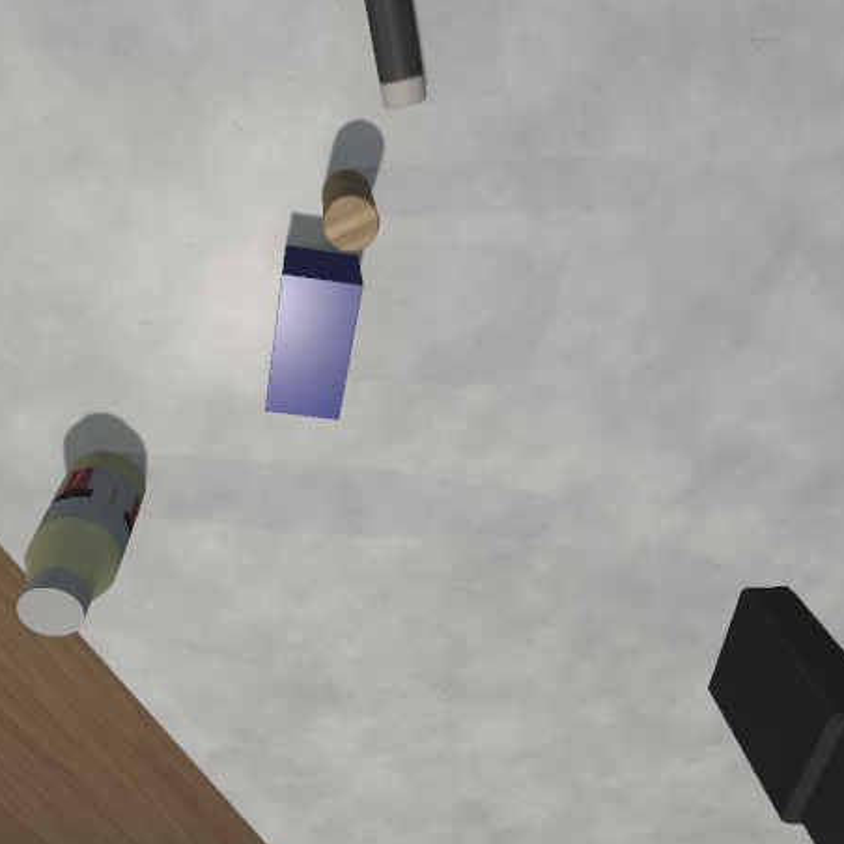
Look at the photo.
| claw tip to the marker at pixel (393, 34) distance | 10.5 inches |
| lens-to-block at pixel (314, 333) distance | 12.9 inches |
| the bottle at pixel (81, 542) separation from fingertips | 10.8 inches |
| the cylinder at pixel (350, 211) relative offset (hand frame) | right: 0.3 inches, up: 0.1 inches, forward: 8.7 inches |
